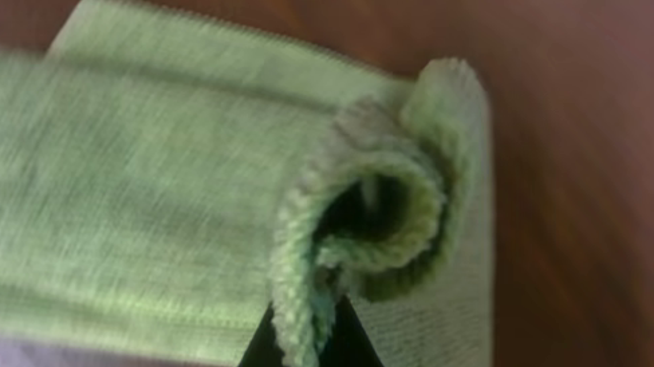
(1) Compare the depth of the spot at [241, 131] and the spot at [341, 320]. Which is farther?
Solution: spot at [241, 131]
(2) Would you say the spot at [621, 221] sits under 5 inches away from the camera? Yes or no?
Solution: No.
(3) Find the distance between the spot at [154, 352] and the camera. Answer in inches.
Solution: 5.8
